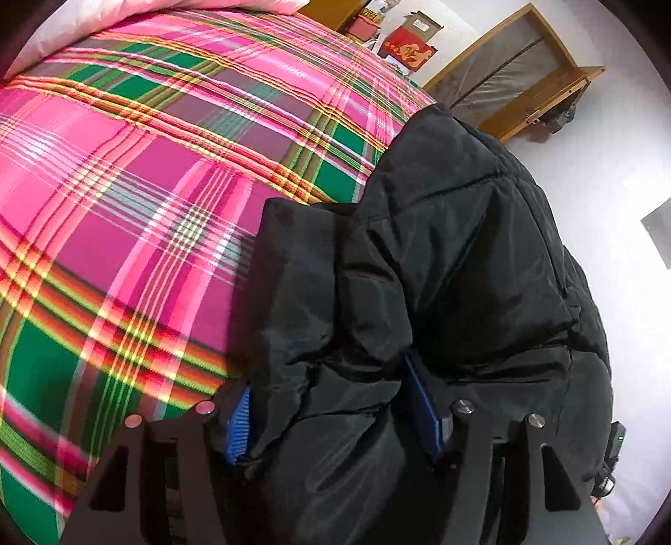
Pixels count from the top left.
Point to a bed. 123,175
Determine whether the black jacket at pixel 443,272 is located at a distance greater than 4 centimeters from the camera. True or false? True.
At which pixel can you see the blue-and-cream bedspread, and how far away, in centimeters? Blue-and-cream bedspread not found.
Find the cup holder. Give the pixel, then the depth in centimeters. Not found.
